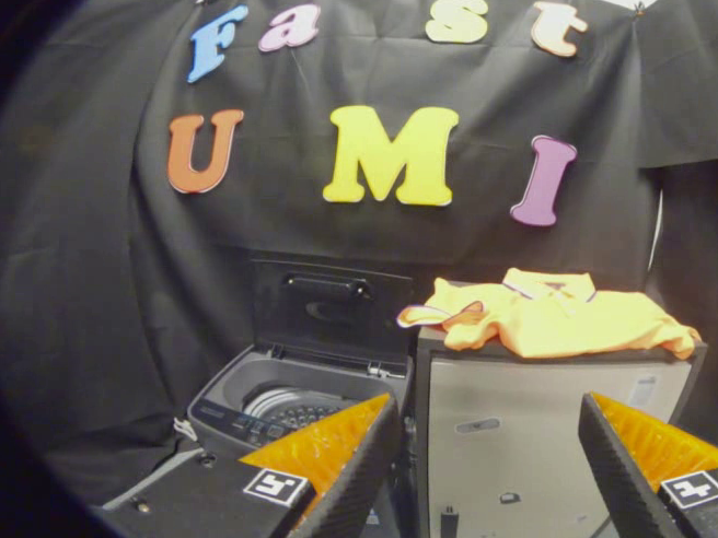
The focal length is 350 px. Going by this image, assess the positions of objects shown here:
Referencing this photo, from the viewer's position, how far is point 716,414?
0.409 metres

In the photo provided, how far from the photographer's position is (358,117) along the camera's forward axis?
92.9 cm

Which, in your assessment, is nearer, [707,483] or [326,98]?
[707,483]

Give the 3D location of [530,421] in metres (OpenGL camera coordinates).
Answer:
(0.206, -0.238, -0.386)

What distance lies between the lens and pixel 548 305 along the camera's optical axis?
17.78 inches

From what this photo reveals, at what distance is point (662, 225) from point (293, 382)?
1.058m

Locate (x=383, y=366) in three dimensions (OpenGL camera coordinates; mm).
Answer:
(41, -233, -719)

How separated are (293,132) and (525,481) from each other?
3.677 feet

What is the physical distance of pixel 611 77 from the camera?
705mm

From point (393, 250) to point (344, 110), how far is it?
49.1cm

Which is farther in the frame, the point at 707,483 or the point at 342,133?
the point at 342,133

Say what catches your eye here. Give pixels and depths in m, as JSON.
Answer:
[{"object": "lid-raised grey washing machine", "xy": [286, 400], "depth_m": 0.741}, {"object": "white cabinet", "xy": [510, 455], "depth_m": 0.411}, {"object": "crumpled yellow-orange shirt", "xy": [554, 315], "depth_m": 0.414}]

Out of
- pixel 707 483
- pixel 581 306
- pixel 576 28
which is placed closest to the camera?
pixel 707 483

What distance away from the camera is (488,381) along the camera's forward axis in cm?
38.4

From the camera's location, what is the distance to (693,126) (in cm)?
46.0

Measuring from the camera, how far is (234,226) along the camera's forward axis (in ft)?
3.611

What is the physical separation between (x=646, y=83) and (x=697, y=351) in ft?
3.013

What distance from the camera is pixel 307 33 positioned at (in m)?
0.914
